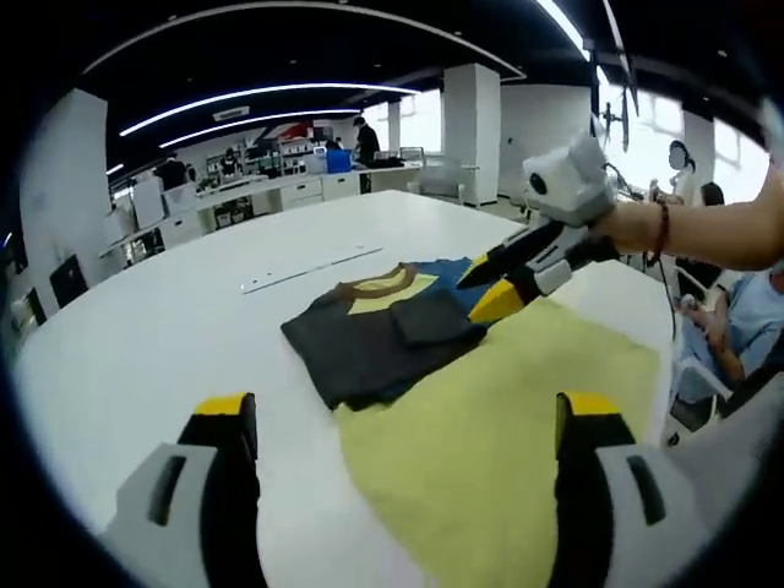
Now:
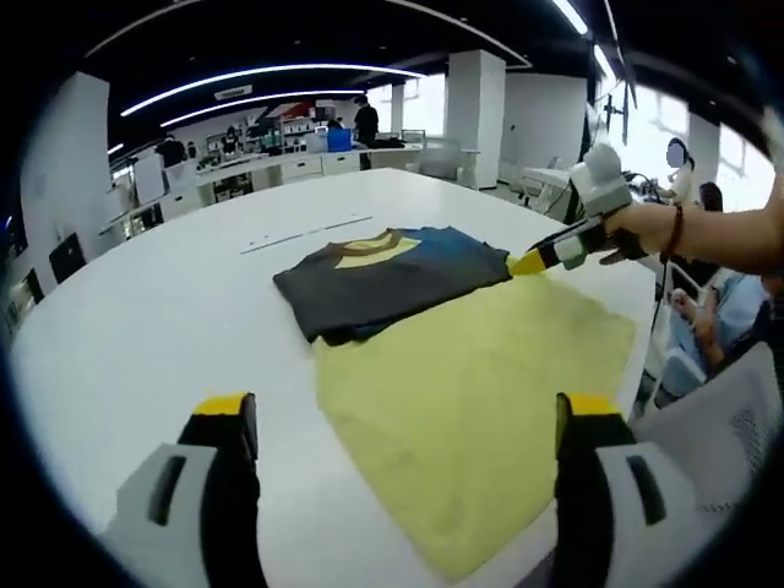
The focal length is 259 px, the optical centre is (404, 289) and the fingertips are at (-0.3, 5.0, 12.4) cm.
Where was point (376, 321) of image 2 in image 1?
[400, 381]
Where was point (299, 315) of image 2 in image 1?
[315, 376]
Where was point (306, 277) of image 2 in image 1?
[318, 326]
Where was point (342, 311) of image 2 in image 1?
[362, 370]
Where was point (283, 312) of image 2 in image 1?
[296, 370]
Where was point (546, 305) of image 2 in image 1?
[569, 343]
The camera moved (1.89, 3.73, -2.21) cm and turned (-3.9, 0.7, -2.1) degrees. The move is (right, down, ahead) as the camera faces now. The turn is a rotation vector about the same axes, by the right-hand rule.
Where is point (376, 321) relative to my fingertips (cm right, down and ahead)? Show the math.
Same point in image 1: (400, 381)
Lens distortion: too large to triangulate
Estimated depth ≈ 26.3 cm
Right of the camera = (x − centre x) × depth ÷ focal length = (376 − 404) × 26.3 ÷ 259 = -2.8 cm
Down from the camera = (y − centre y) × depth ÷ focal length = (321 − 289) × 26.3 ÷ 259 = 3.2 cm
Offset = (right, down, depth) − fingertips = (-2.8, 3.2, 26.3) − (-0.3, 5.0, 12.4) = (-2.5, -1.8, 13.9) cm
If I closed now, would that point be between the fingertips? no
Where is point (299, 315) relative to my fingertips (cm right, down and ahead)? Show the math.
Same point in image 1: (315, 376)
Lens distortion: too large to triangulate
Estimated depth ≈ 25.7 cm
Right of the camera ≈ -11.1 cm
Down from the camera ≈ 2.8 cm
Offset = (right, down, depth) − fingertips = (-11.1, 2.8, 25.7) − (-0.3, 5.0, 12.4) = (-10.8, -2.2, 13.3) cm
If I closed now, would that point be between the fingertips? no
